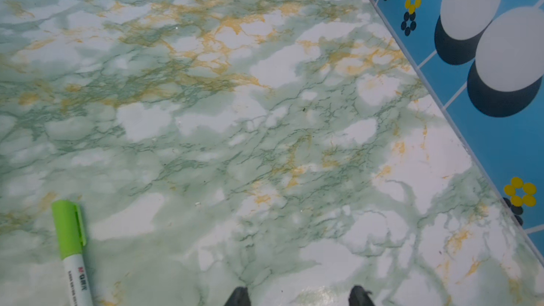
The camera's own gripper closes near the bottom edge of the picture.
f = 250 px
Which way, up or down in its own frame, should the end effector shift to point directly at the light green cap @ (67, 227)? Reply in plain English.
For pointing at the light green cap @ (67, 227), the required vertical shift in the tool frame is down.
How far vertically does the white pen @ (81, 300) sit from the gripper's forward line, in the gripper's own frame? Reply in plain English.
Aligning the fingers with the white pen @ (81, 300), as seen in the wrist camera, takes a vertical move of 5.7 cm down.
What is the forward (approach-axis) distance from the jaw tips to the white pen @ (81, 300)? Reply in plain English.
The along-axis distance from the fingertips to the white pen @ (81, 300) works out to 4.1 cm.
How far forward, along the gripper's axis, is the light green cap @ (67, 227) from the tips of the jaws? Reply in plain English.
The approach depth from the fingertips to the light green cap @ (67, 227) is about 7.4 cm.
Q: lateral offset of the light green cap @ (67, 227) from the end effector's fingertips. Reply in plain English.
The arm's lateral step to align the jaws with the light green cap @ (67, 227) is 15.9 cm left.
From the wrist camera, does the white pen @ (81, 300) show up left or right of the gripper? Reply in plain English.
To grasp the white pen @ (81, 300), the jaws have to slide left.
